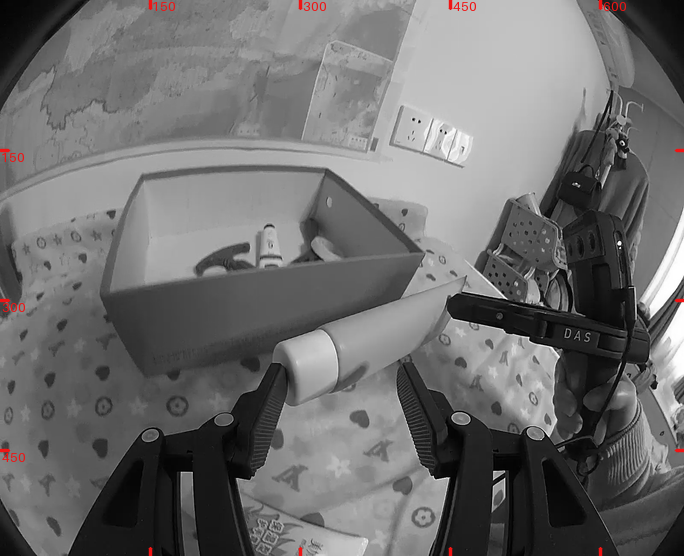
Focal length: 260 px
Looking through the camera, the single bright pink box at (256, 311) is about 0.197 metres away.
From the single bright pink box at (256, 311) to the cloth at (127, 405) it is 0.147 metres.
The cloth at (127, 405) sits 0.155 metres from the camera.
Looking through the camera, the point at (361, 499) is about 0.158 metres away.
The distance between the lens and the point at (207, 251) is 0.320 metres.
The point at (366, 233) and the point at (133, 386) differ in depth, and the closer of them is the point at (133, 386).
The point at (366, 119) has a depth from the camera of 0.379 metres.
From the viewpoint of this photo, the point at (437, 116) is 0.419 metres away.
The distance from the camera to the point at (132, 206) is 0.202 metres.
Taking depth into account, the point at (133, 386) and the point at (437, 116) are 0.641 metres apart.
